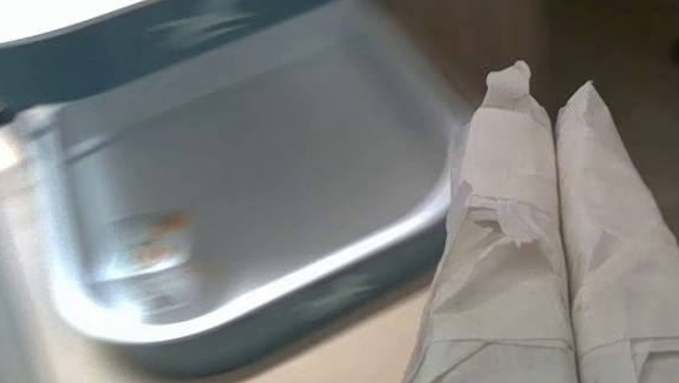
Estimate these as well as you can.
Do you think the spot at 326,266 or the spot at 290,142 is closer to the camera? spot at 326,266
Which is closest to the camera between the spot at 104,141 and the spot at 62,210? spot at 62,210
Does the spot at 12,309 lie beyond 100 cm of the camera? No.
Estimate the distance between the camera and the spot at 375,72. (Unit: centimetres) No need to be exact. 81
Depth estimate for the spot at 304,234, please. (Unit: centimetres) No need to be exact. 70
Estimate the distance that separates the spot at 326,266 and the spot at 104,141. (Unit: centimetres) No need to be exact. 35
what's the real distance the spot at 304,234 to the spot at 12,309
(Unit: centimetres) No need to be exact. 24
